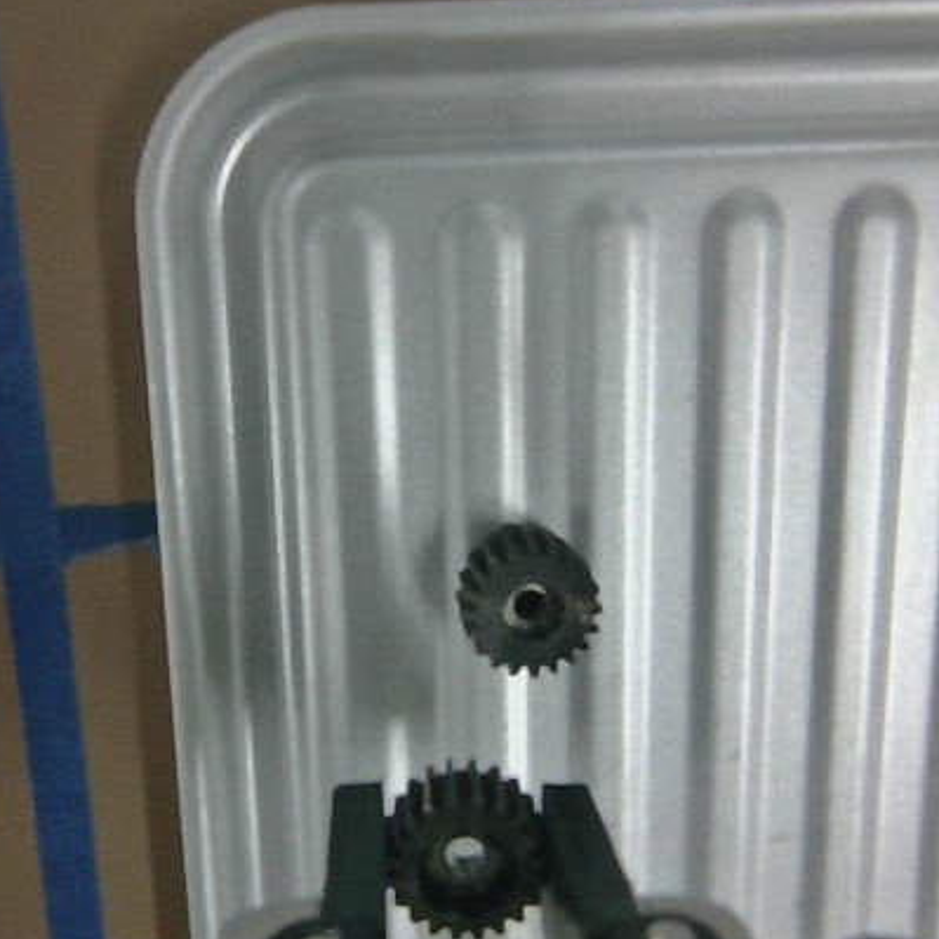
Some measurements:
How wide should I open the fingers to get around the small black toothed bearing gear near 530,610? I need it in cm. Roughly is fine. Tell me briefly. Answer: Close to 2 cm.
What distance separates the small black toothed bearing gear near 530,610 from the camera? I need it in cm. Roughly is fine. Tell me briefly. Answer: Somewhere near 17 cm.
Can you tell how far the ribbed metal tray is from the camera? I need it in cm. Roughly is fine. Tell me briefly. Answer: It's roughly 17 cm from the lens.
